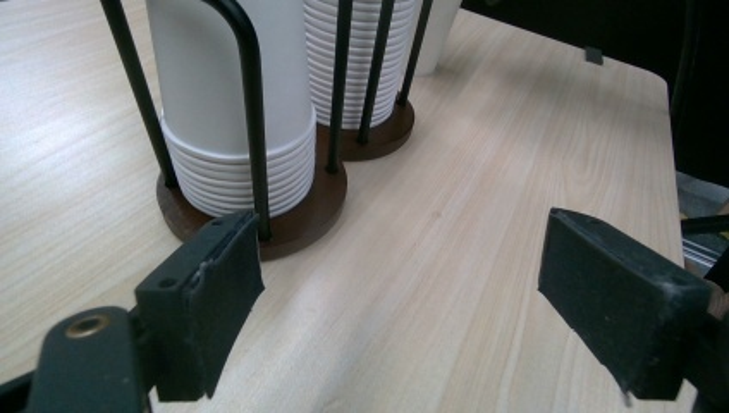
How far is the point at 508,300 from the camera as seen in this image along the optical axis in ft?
0.648

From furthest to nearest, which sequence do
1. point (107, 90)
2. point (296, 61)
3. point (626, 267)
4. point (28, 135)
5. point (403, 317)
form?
point (107, 90) > point (28, 135) > point (403, 317) > point (296, 61) > point (626, 267)

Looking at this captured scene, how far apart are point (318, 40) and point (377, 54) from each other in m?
0.040

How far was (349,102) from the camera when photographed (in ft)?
0.806

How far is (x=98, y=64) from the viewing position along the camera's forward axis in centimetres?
29.7

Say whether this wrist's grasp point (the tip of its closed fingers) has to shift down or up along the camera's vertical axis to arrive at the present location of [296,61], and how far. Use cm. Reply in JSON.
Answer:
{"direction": "up", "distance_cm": 6.7}

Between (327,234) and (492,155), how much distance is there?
153 mm

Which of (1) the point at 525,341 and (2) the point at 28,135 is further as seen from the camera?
(2) the point at 28,135

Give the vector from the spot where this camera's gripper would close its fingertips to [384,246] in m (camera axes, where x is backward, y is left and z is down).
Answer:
(-0.098, -0.001, 0.016)

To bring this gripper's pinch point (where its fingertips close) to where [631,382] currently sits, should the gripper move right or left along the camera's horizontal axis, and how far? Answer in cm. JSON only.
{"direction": "right", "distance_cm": 3.7}

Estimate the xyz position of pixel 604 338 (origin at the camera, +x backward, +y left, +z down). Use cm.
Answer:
(-7.3, -4.8, 2.6)

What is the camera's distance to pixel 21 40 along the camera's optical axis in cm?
30.4

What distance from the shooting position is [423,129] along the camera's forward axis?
0.298 m

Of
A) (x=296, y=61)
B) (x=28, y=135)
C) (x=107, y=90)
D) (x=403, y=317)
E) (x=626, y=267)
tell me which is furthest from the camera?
(x=107, y=90)

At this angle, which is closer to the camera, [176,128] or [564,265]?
[564,265]

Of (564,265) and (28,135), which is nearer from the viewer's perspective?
(564,265)

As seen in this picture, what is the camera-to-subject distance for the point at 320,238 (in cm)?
20.6

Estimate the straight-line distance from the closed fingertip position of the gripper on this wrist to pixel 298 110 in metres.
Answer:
0.084

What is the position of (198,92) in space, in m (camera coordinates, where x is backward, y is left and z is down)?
(-0.145, 0.064, -0.045)

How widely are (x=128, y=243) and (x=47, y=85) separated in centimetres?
17.3

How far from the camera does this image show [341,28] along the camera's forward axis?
0.554ft

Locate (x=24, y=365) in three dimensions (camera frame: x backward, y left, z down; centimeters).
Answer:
(-14.2, 12.9, 6.1)

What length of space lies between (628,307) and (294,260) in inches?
6.08

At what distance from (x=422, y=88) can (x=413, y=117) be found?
0.073 meters

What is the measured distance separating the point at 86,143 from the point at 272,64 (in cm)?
16.6

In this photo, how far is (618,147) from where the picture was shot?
1.069 ft

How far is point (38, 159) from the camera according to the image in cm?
21.9
